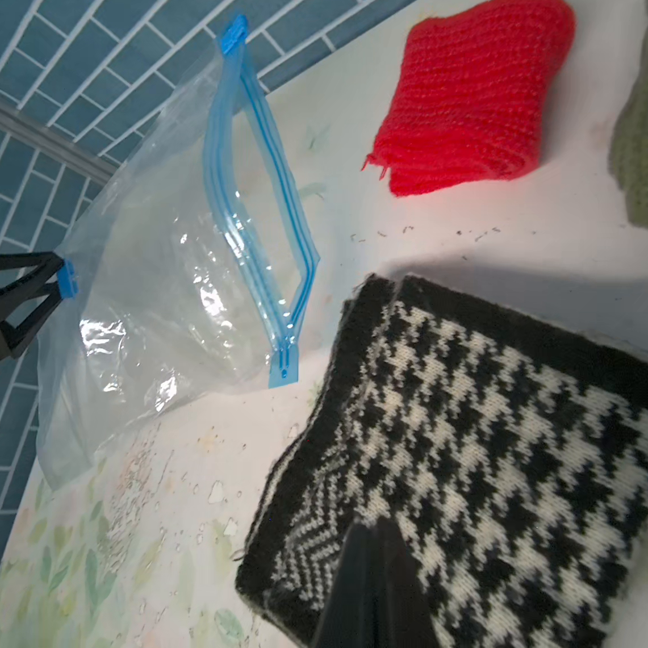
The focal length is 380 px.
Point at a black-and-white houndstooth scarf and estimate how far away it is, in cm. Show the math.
Pixel: (491, 429)
Edge pixels: (300, 435), (629, 561)
Size in the image = √((629 - 300)² + (561 - 435)²) = 352 px
Real size ≈ 17.8 cm
Distance = focal length × real size / size in the image = 380 × 17.8 / 352 = 19.2 cm
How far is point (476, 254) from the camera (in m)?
0.262
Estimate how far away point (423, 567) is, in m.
0.185
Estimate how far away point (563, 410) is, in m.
0.161
